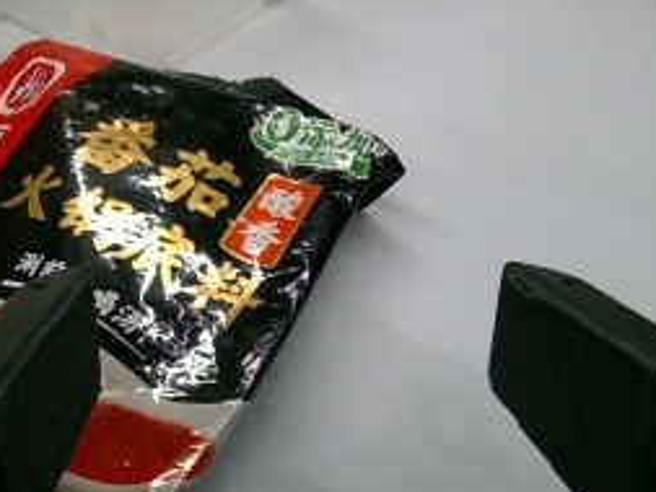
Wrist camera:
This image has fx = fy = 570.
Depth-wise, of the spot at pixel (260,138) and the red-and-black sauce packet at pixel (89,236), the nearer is the red-and-black sauce packet at pixel (89,236).
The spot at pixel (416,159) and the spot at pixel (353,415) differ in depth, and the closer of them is the spot at pixel (353,415).
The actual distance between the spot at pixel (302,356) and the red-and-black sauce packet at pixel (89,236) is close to 6.6 centimeters.
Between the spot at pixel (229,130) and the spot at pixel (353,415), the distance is 8.9 centimeters.
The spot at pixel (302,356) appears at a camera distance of 15.8 centimeters.
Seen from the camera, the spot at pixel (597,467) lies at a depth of 7.7 centimeters.
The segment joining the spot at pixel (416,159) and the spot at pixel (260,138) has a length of 7.8 centimeters.
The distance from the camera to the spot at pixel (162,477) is 10.2 centimeters.
